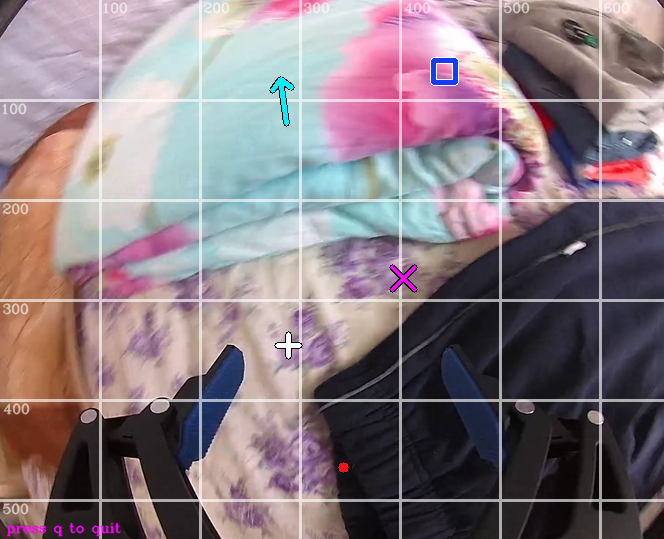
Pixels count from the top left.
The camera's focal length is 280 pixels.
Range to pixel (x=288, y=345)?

The camera is 7.8 inches from pixel (x=288, y=345).

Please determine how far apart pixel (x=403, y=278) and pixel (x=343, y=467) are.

About 5.7 inches.

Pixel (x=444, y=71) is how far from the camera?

Around 4.7 inches.

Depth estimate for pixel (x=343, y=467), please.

Looks like 6.2 inches.

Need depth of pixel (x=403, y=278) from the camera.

It's roughly 8.0 inches from the lens.

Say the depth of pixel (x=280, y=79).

About 5.4 inches from the camera.

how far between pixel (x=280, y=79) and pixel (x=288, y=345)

Just about 7.1 inches.

